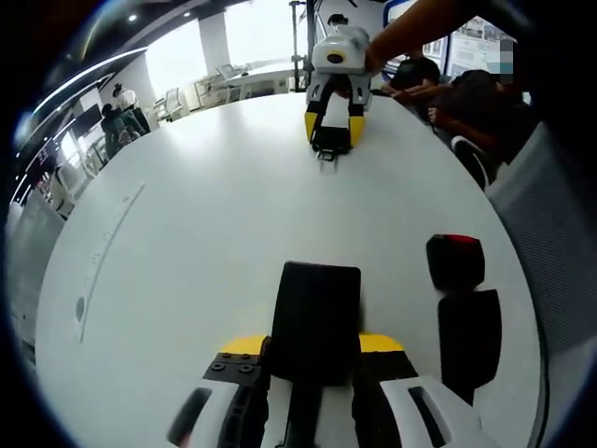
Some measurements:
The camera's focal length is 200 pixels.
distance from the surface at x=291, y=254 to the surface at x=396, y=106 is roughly fifty-two centimetres
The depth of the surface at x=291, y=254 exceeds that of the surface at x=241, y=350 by eight centimetres.
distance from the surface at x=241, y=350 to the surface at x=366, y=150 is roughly twenty-eight centimetres
